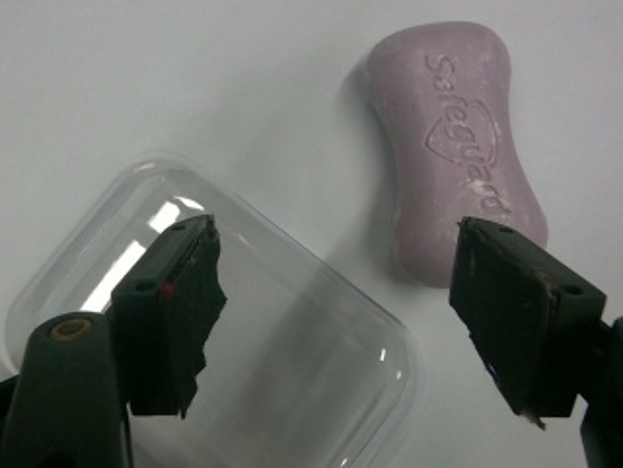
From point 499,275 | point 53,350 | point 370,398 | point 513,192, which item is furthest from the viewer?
point 370,398

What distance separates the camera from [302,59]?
176mm

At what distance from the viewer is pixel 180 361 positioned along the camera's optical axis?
0.075 m

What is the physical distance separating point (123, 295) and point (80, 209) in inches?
4.71

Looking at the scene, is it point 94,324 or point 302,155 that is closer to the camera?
point 94,324

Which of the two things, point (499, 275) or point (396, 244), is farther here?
point (396, 244)

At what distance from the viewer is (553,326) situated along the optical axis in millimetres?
71

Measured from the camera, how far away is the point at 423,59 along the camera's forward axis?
0.465ft

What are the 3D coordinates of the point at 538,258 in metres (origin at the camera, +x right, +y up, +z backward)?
(0.043, -0.005, -0.080)

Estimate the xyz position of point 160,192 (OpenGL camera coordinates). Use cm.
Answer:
(-6.1, 1.7, -16.9)

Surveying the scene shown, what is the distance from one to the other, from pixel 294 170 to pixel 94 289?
0.092 metres

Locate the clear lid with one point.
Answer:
(275, 342)

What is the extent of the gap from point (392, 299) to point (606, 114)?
113 millimetres

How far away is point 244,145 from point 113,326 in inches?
4.48

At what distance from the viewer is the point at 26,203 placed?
0.555ft

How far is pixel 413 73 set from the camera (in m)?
0.142

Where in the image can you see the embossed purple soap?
(454, 147)

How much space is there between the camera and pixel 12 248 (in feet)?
0.547

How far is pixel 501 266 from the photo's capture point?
0.274 ft
